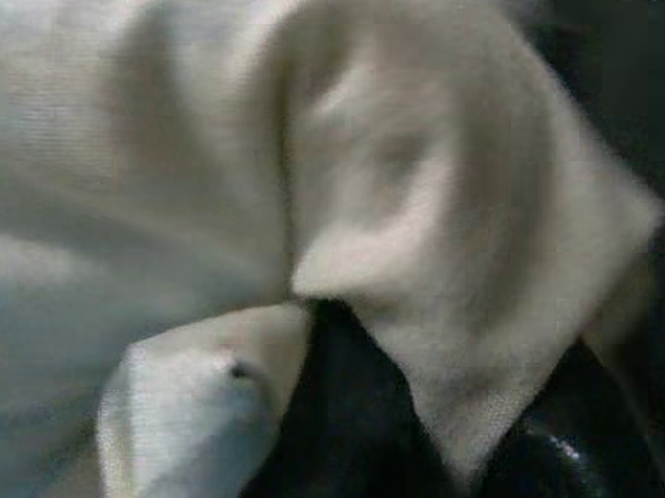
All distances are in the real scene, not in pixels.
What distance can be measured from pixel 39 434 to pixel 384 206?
6.1 cm

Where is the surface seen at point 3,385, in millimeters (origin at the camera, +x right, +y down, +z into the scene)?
(-42, 18, 79)

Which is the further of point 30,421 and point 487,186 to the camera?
point 30,421

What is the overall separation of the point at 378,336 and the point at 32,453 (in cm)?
5.8

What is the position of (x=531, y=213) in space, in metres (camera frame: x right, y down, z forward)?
(0.022, -0.004, 0.063)

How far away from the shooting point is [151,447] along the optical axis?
6.4 cm

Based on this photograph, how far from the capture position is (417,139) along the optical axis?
2.36 inches

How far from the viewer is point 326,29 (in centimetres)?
6.1

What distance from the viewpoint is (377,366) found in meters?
0.065

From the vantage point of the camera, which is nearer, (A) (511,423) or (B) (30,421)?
(A) (511,423)

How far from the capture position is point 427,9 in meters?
0.062

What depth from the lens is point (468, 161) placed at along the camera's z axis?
60 mm

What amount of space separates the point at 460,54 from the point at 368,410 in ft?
0.128

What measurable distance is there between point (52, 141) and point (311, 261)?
0.032m

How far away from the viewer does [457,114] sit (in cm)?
5.9

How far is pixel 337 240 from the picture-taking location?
0.218ft

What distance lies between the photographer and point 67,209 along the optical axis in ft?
0.230

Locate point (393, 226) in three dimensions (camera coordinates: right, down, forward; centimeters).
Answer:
(0.7, -0.2, 6.2)

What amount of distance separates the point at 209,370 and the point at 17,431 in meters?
0.040
